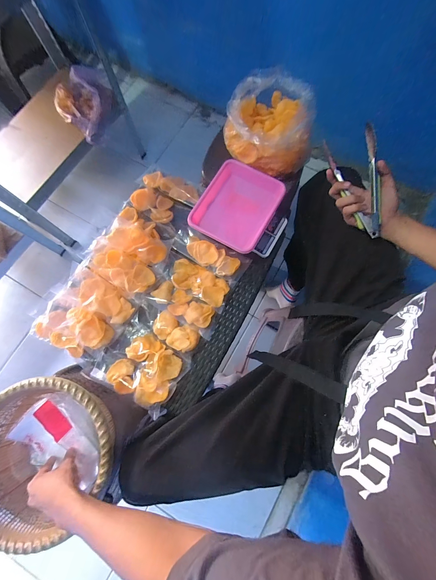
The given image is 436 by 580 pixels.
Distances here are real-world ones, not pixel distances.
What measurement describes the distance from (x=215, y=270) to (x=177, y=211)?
0.708ft

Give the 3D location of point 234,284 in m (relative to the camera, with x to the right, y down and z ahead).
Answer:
(0.041, -0.014, 0.627)

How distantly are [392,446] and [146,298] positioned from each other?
52.4 centimetres

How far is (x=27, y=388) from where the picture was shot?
457mm

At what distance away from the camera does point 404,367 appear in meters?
0.301

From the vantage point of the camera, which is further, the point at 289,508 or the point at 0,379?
the point at 0,379

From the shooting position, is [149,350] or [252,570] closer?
[252,570]

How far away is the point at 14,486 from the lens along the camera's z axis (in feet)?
1.599

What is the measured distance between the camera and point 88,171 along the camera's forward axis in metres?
1.212

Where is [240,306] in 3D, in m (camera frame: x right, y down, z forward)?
(0.057, 0.041, 0.627)

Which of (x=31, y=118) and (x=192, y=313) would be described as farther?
(x=31, y=118)

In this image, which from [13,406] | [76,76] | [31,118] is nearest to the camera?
[13,406]

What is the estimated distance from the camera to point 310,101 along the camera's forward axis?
602 mm

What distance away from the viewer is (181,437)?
45.3 cm

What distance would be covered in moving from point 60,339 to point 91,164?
3.241 ft

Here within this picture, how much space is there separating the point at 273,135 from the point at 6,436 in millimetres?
885

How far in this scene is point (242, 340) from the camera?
1029 mm

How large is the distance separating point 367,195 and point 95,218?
1.347 m

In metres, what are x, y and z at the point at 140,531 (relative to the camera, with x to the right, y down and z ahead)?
(-0.098, 0.305, 0.308)

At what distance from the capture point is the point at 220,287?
0.615 meters

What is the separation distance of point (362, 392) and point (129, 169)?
1.428 meters

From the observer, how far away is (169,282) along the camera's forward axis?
0.614 m

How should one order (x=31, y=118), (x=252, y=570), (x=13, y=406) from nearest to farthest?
(x=252, y=570)
(x=13, y=406)
(x=31, y=118)
